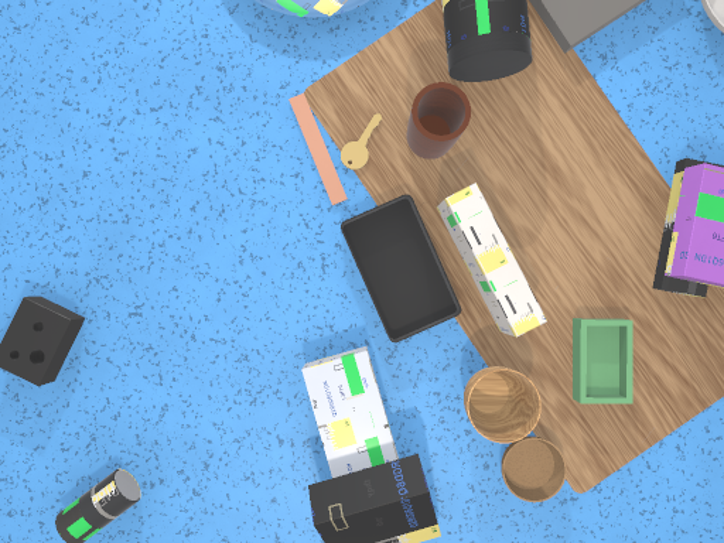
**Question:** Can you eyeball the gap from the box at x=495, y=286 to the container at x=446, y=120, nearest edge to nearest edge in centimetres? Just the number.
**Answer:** 4

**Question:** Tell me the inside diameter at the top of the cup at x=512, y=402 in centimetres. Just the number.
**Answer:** 6

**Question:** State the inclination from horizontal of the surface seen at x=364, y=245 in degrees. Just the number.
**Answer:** 0

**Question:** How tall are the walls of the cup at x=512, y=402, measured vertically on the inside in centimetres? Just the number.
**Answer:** 6

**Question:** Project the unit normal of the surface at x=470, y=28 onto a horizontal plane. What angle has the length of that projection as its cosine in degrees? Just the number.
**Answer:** 54

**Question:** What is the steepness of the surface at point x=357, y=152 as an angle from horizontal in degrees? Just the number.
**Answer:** 1

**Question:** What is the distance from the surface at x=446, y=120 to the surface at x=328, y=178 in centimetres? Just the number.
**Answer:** 12

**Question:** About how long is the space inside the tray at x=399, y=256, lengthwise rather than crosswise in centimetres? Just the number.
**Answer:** 11

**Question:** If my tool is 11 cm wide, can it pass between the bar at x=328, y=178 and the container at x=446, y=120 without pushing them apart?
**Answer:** No.

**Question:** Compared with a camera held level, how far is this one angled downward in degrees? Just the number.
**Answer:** 89

